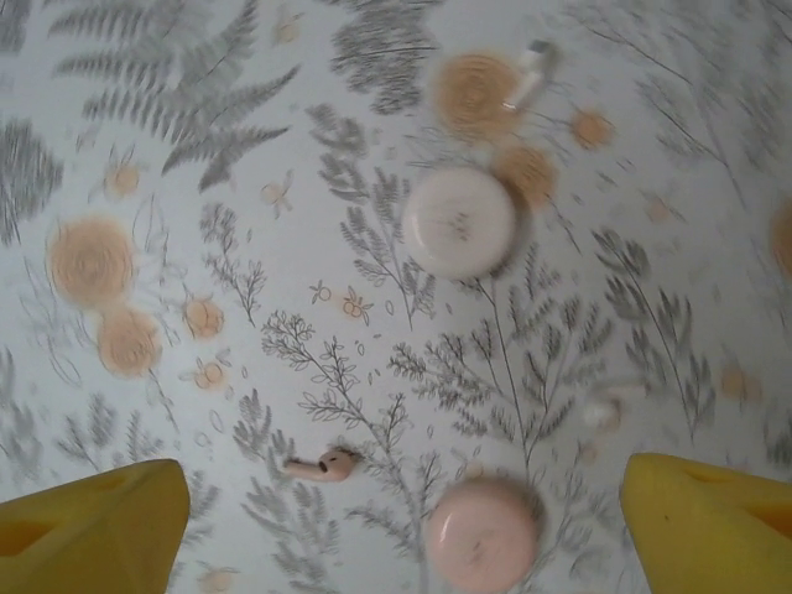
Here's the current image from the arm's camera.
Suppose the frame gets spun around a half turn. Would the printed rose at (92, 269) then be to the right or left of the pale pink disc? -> Right
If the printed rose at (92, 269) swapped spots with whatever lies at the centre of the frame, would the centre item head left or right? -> Left
